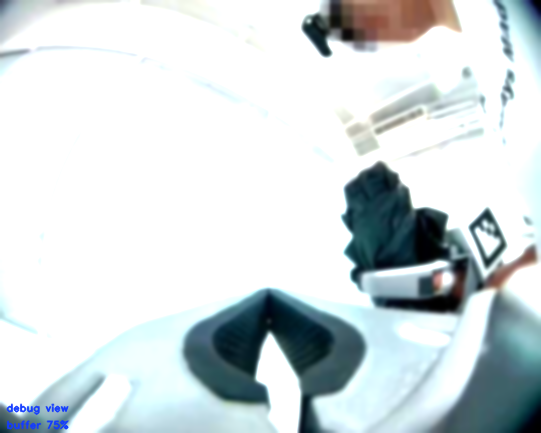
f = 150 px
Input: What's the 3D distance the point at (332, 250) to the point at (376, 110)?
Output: 3.00 metres
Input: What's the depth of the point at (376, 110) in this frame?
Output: 2.32 metres
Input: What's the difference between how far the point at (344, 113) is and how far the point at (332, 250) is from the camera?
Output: 1.01 metres
